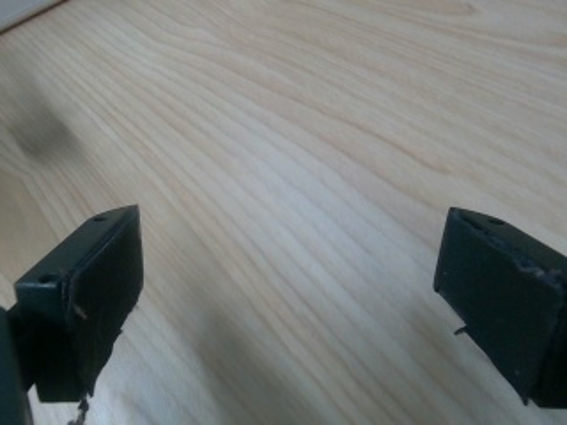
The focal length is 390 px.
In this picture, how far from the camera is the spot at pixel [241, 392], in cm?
Approximately 10.6 cm.
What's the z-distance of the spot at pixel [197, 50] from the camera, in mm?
Approximately 200 mm.
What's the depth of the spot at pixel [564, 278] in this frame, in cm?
Approximately 6.6 cm.
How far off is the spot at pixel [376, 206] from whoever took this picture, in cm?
Approximately 13.7 cm.
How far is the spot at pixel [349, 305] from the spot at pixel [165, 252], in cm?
Approximately 6.5 cm.
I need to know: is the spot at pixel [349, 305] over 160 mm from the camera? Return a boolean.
False
